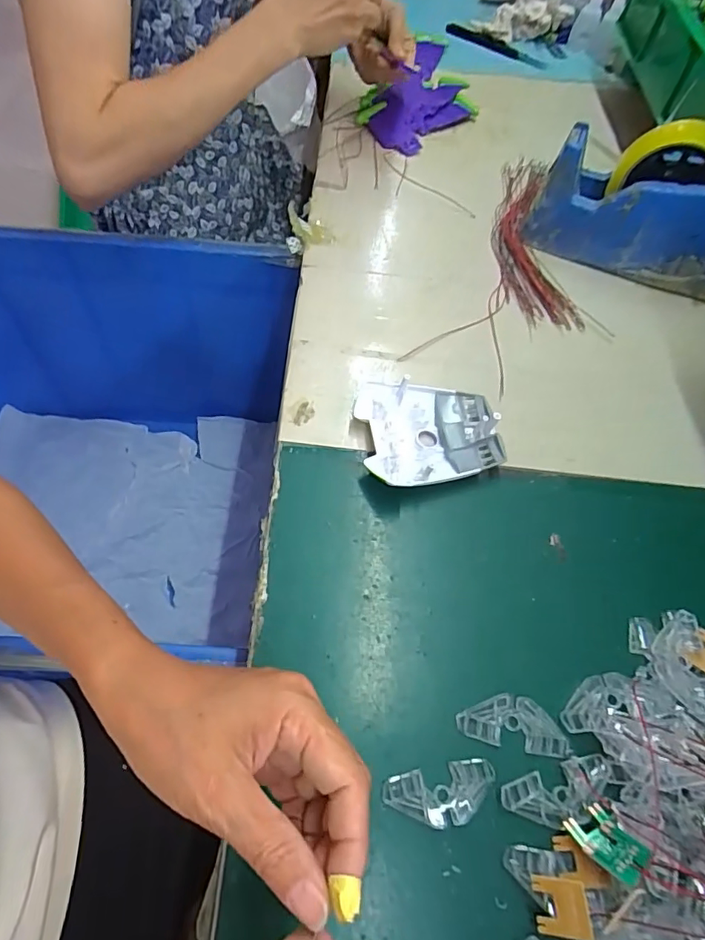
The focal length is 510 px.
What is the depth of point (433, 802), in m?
0.290
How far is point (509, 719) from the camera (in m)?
0.316
